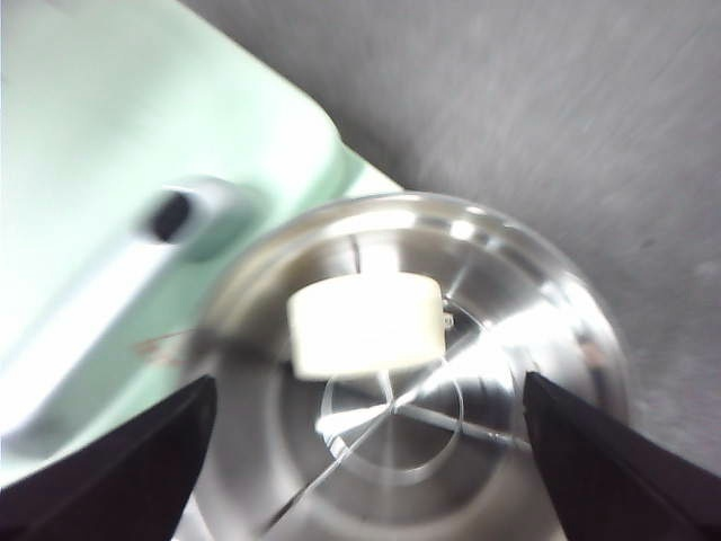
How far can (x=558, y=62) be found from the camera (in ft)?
1.136

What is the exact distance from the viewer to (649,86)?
34.3 centimetres

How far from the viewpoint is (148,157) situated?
238 mm

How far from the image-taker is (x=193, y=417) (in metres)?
0.107

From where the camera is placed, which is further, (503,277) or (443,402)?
(443,402)

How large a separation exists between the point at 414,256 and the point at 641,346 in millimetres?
196

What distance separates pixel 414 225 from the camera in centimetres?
17.9

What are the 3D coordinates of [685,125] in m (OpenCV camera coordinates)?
(0.209, -0.095, 0.337)

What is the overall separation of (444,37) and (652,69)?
0.142 metres

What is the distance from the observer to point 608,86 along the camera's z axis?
1.125 feet

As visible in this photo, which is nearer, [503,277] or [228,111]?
[503,277]

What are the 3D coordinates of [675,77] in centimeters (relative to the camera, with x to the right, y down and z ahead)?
(20.6, -12.9, 34.4)

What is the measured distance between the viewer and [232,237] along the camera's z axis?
22.1 cm

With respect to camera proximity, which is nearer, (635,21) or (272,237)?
(272,237)

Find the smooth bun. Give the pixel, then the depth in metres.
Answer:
[363,322], 0.183 metres

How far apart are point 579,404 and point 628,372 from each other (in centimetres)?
7.5

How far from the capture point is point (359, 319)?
0.599ft

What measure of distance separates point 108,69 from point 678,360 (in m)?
0.352
